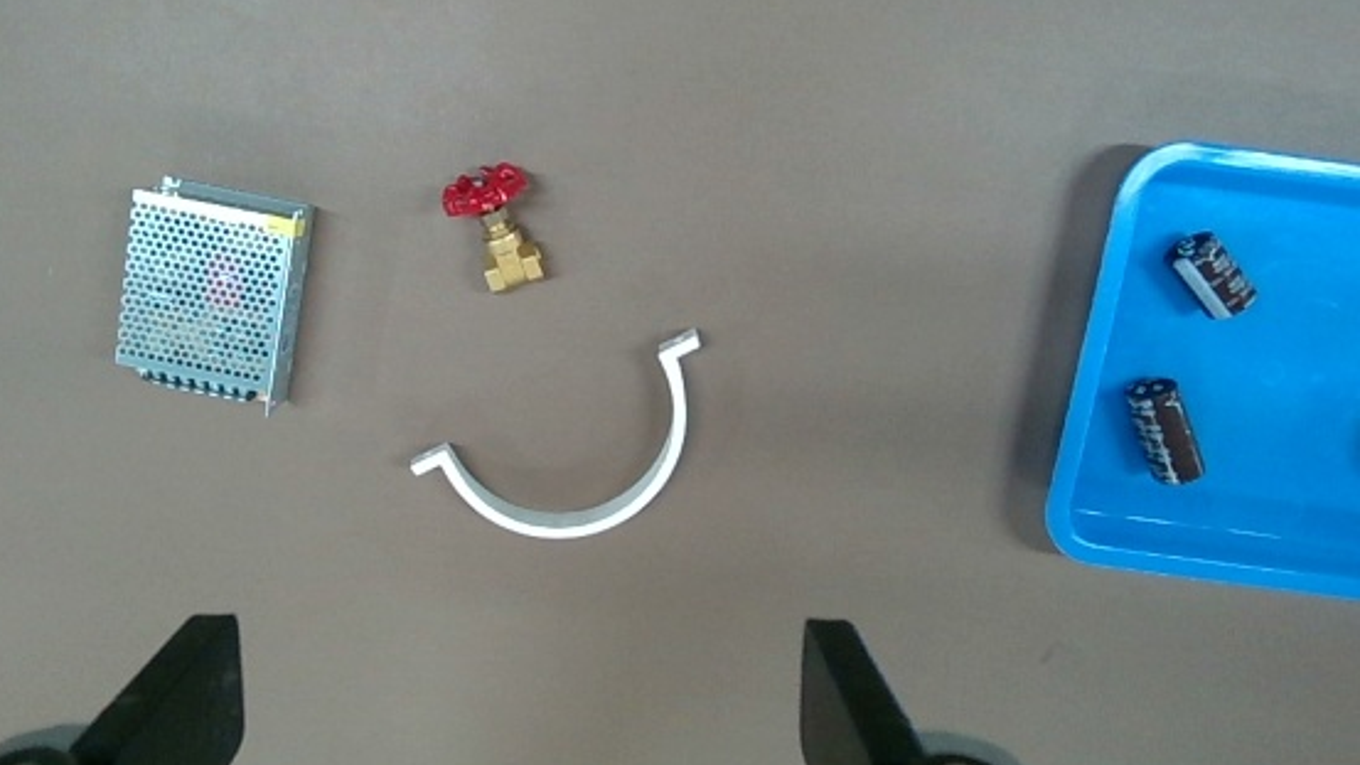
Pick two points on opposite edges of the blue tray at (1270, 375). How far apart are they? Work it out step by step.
Actual size ≈ 26.2 cm
Opposite edges: (1200, 576), (1253, 151)
Size in the image = √((1253 − 1200)² + (576 − 151)²) = 428 px
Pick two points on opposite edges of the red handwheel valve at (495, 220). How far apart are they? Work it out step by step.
Actual size ≈ 7.1 cm
Opposite edges: (478, 171), (518, 283)
Size in the image = √((518 − 478)² + (283 − 171)²) = 119 px
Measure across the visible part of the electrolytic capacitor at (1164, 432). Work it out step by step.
Actual size ≈ 6.7 cm
Opposite edges: (1147, 381), (1181, 483)
Size in the image = √((1181 − 1147)² + (483 − 381)²) = 108 px
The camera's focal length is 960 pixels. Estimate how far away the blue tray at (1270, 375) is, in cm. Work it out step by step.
Depth = focal length × actual size / size in the image = 960 × 26.2 / 428 = 58.8 cm
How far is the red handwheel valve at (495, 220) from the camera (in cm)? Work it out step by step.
Depth = focal length × actual size / size in the image = 960 × 7.1 / 119 = 57.3 cm
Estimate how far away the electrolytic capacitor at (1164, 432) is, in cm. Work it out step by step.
Depth = focal length × actual size / size in the image = 960 × 6.7 / 108 = 59.6 cm
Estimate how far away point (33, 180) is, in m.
0.602
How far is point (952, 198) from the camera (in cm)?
58.8
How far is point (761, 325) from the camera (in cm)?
60.5
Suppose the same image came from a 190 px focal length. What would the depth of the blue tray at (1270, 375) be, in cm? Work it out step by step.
Depth = focal length × actual size / size in the image = 190 × 26.2 / 428 = 11.6 cm
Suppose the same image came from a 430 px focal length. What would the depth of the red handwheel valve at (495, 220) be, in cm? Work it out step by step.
Depth = focal length × actual size / size in the image = 430 × 7.1 / 119 = 25.7 cm
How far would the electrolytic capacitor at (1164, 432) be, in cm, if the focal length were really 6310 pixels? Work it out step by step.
Depth = focal length × actual size / size in the image = 6310 × 6.7 / 108 = 391.5 cm
